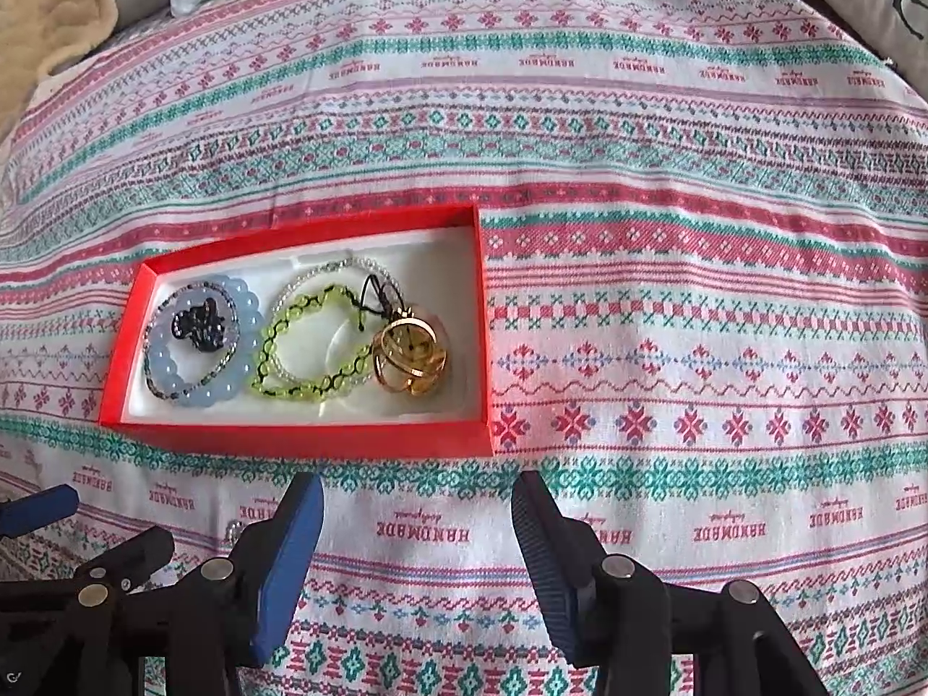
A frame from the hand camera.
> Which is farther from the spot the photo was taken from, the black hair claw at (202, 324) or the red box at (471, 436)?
the black hair claw
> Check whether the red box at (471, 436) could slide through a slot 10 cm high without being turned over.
yes
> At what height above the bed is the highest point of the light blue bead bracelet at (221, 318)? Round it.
4 cm
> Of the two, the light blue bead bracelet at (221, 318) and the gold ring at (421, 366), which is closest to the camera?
the gold ring
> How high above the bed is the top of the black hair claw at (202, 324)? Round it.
4 cm
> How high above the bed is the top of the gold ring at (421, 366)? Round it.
4 cm
